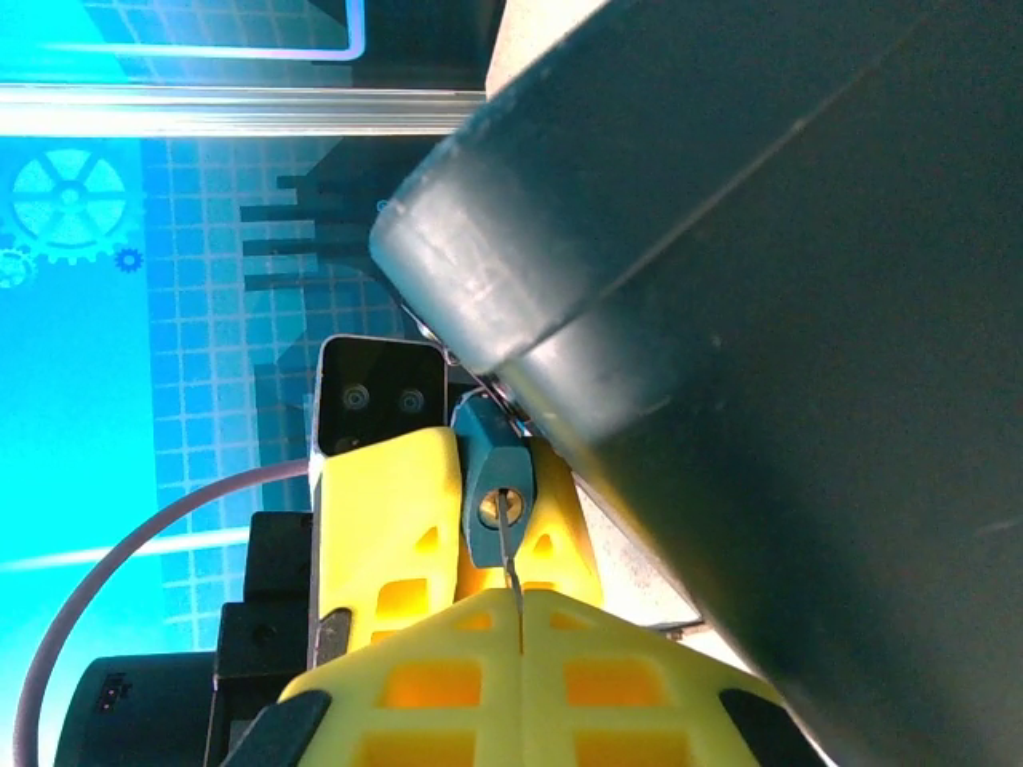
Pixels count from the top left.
**Give me the range from the camera to the small blue padlock at pixel (493,473). (in meters) Round it. Reply in plain English.**
About 0.11 meters from the camera.

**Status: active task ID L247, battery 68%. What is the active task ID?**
The active task ID is L247.

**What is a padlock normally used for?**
Locking things shut

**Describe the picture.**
Yellow gripper fingers point at a small blue lock with a brass keyhole, beside a large dark case and a bright blue patterned surface.

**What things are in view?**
Yellow gripper fingers, blue lock, dark case, camera module, cable

